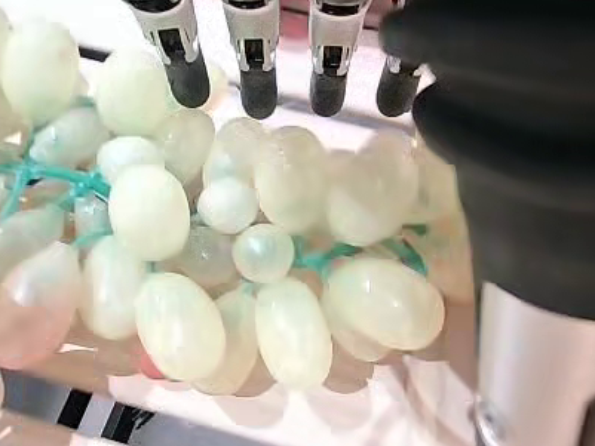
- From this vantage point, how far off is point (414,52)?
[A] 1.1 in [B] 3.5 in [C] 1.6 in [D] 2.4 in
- D
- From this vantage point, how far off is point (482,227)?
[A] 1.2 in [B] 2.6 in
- B
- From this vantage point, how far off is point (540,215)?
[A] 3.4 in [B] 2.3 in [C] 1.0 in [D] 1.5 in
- B
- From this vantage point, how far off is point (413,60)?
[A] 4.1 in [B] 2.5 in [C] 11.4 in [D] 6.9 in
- B
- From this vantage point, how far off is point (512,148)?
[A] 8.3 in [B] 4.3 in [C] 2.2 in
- C
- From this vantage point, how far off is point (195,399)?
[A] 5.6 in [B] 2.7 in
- A
